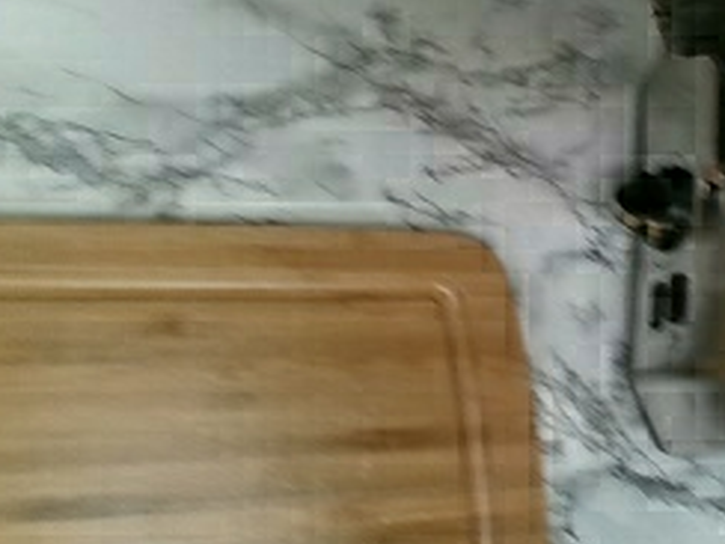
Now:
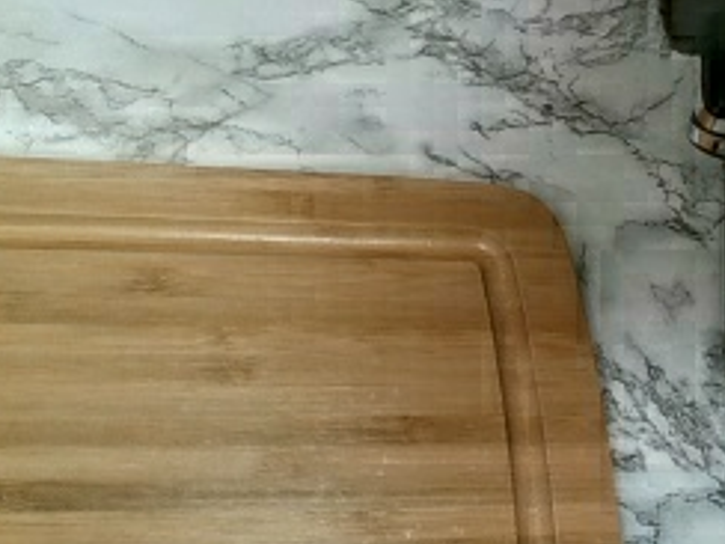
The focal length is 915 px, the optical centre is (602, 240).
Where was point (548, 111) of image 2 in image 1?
[489, 157]
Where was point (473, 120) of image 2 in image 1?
[426, 165]
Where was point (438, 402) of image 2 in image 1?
[405, 417]
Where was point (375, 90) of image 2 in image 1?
[341, 139]
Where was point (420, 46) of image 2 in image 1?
[378, 97]
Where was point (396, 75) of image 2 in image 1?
[358, 125]
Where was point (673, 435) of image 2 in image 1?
[584, 426]
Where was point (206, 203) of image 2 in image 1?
[208, 257]
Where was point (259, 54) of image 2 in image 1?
[237, 107]
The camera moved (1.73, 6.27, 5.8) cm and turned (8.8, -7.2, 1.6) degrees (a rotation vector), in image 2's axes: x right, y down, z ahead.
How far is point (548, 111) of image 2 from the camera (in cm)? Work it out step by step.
In image 1: (489, 157)
Lens distortion: small
With the camera's turn undone = (489, 157) rotated by (-8.8, 7.2, -1.6) degrees = (605, 300)
Parallax in y = 300 - 111 = 189 px
Pixels from centre = 300 - 240 = 60 px
Depth = (focal length * move down - pixels from centre * move ahead) / parallax = (915 * 6.27 - 60 * 5.8) / 189 = (5737.05 - 348) / 189 = 5389.05 / 189 = 28.5 cm
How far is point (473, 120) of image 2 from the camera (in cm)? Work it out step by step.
In image 1: (426, 165)
Lens distortion: small
With the camera's turn undone = (426, 165) rotated by (-8.8, 7.2, -1.6) degrees = (543, 309)
Parallax in y = 309 - 120 = 189 px
Pixels from centre = 309 - 240 = 69 px
Depth = (focal length * move down - pixels from centre * move ahead) / parallax = (915 * 6.27 - 69 * 5.8) / 189 = (5737.05 - 400.2) / 189 = 5336.85 / 189 = 28.2 cm
